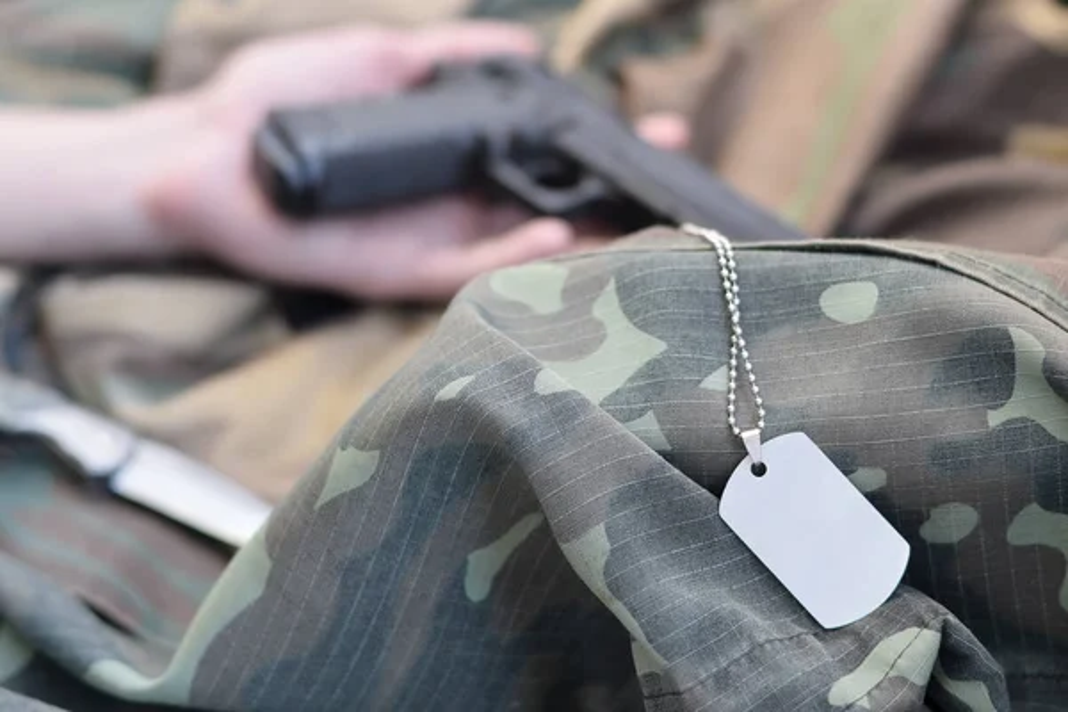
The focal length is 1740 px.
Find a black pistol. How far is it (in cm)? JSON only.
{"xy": [495, 153], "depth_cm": 60.0}
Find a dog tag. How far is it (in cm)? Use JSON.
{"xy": [814, 531], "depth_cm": 41.8}
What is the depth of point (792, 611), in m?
0.417
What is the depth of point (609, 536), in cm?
40.9
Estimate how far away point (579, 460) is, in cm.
41.3
